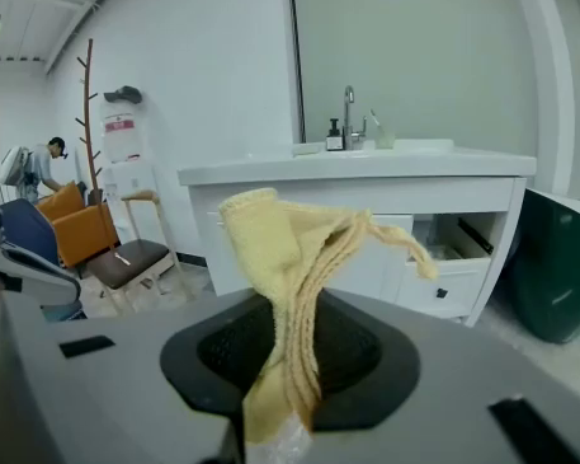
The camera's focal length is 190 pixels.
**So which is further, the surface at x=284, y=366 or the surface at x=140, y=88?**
the surface at x=140, y=88

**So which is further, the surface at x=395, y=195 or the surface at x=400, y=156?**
the surface at x=395, y=195

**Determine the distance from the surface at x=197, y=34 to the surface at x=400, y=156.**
131.1 cm

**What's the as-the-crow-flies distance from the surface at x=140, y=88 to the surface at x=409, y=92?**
177.7 cm

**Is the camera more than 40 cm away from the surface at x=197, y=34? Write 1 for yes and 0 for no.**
1

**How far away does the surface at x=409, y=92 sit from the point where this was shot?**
71.2 cm

